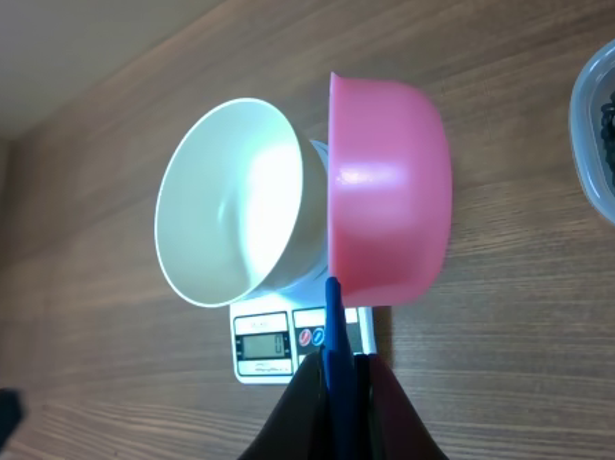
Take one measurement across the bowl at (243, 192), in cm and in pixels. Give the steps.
Real size ≈ 16.6 cm
Opposite edges: (240, 99), (240, 299)
Size in the image = 299 − 99 = 200 px
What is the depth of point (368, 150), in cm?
11.1
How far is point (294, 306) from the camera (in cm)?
38.9
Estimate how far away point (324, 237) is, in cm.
34.8
